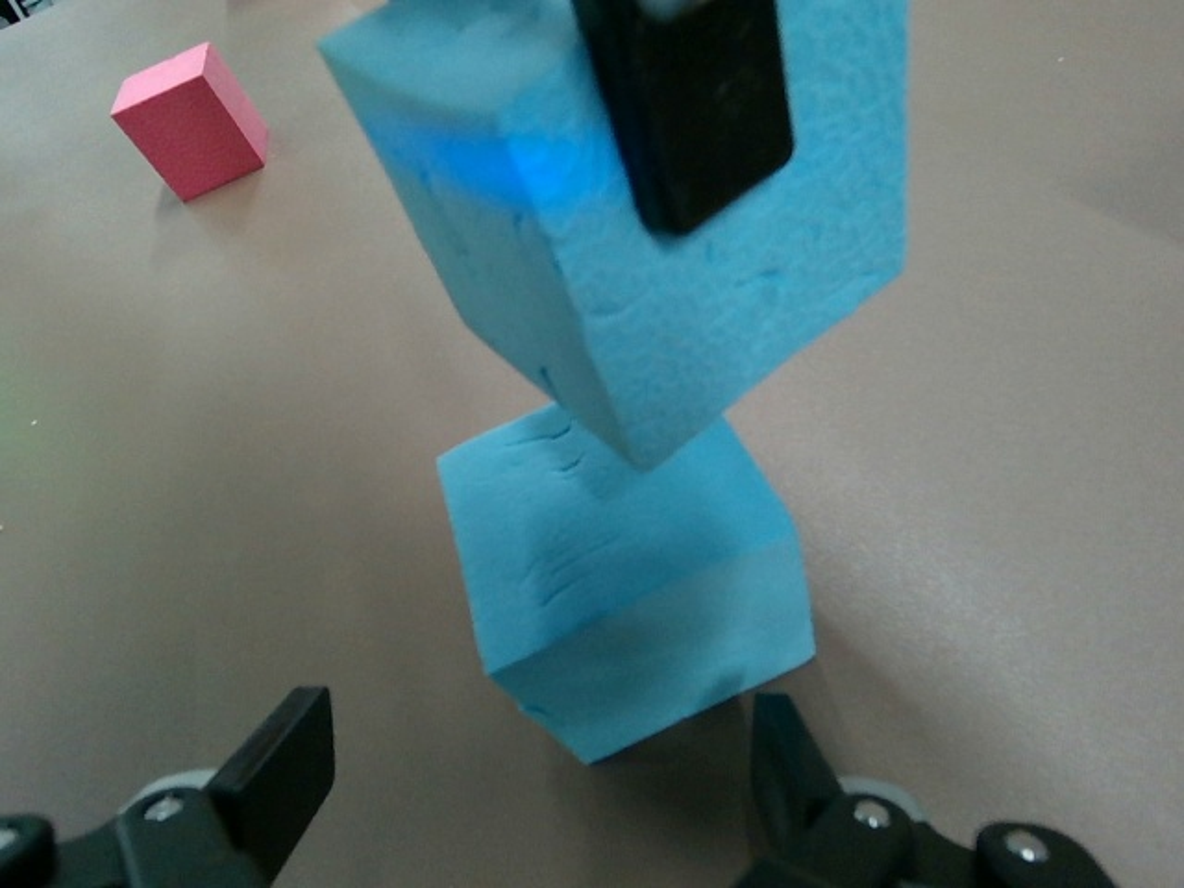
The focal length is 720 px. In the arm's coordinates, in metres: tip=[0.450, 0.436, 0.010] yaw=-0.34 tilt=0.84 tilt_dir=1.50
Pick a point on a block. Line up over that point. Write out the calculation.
Block: at (639, 596)
Going straight down, the gripper lands at: (549, 707)
Offset right in the picture ≈ 0.031 m
Offset up in the picture ≈ 0.005 m
Picture right, in the arm's axes = (cos(yaw), sin(yaw)) = (cos(-0.34), sin(-0.34)) = (0.943, -0.333)
Picture up, in the arm's axes = (-sin(yaw), cos(yaw)) = (0.333, 0.943)
Move = offset right × picture right + offset up × picture up = 0.031 × (0.943, -0.333) + 0.005 × (0.333, 0.943) = (0.031, -0.006) m
Goal = tip + move = (0.450, 0.436) + (0.031, -0.006) = (0.481, 0.430) m
Length of the move = √(0.031² + (-0.006)²) = 0.032 m
Already lined up (within 0.02 m)? 0.032 ≥ 0.02, so no
